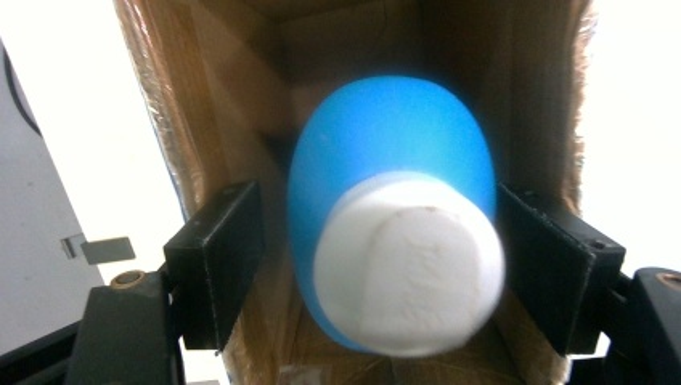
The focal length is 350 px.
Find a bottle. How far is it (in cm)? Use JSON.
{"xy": [395, 247], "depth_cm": 5.6}
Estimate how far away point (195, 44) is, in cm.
9.9
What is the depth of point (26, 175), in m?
1.00
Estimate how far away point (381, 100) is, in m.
0.08
